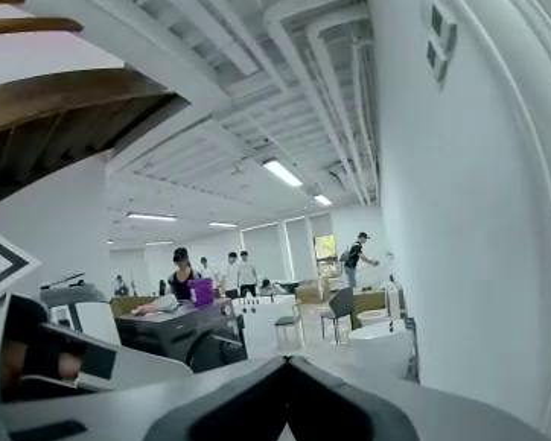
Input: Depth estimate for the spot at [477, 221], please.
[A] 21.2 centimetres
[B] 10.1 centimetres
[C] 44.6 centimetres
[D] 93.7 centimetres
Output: C
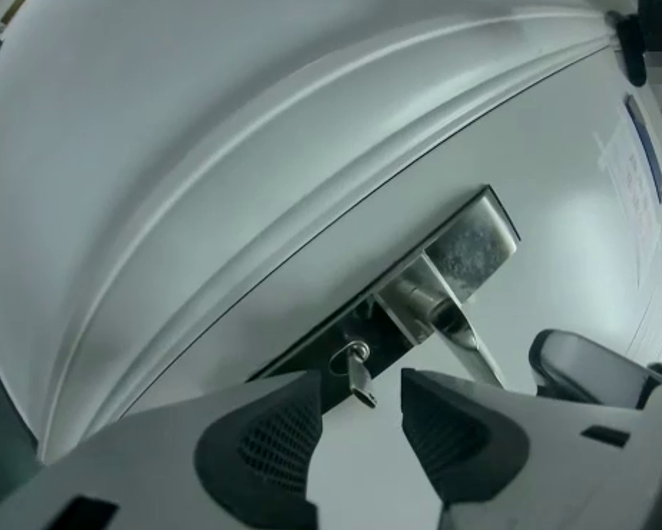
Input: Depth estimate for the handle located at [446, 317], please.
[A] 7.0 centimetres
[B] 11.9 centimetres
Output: B
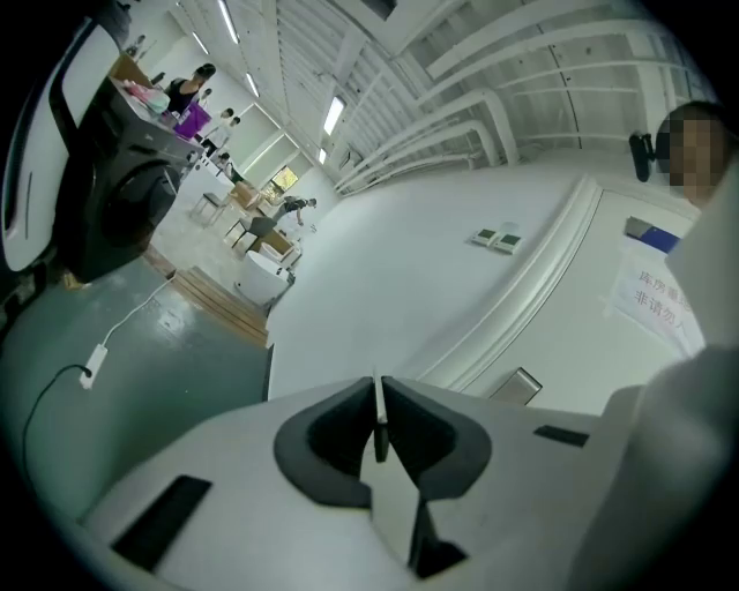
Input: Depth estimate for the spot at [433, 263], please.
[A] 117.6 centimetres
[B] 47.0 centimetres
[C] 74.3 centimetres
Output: C
